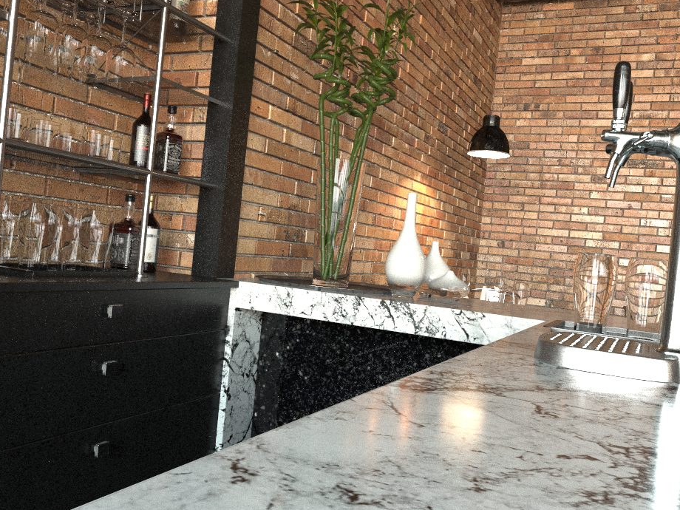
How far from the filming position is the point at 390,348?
7.95ft

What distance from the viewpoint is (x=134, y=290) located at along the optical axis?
2.03 meters

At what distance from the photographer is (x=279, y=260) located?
9.73 feet

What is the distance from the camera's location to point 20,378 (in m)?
1.69

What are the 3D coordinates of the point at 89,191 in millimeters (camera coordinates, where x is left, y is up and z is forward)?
(939, 237, 2453)

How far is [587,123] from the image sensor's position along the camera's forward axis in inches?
233

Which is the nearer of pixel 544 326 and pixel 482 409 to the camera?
pixel 482 409

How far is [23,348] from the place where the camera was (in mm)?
1689

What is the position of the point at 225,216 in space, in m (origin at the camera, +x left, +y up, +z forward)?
(0.45, 0.15, 2.54)

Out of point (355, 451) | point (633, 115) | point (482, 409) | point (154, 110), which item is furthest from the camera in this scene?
point (633, 115)

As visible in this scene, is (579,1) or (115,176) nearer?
(115,176)

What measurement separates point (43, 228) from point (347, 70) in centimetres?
197

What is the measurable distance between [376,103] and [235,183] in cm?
67

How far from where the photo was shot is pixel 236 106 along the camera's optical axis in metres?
2.54

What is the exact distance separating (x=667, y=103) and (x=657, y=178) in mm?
654

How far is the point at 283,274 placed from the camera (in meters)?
3.01

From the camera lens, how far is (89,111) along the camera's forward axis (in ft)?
7.94

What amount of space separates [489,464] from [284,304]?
1896 millimetres

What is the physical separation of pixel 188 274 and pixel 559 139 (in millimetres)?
4456

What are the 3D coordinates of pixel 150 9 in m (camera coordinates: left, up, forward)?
(0.65, 0.85, 2.24)

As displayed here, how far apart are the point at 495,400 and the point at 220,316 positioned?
1.80 metres

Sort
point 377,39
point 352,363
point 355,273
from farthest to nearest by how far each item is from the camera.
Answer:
1. point 355,273
2. point 377,39
3. point 352,363

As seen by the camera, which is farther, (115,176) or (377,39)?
(377,39)
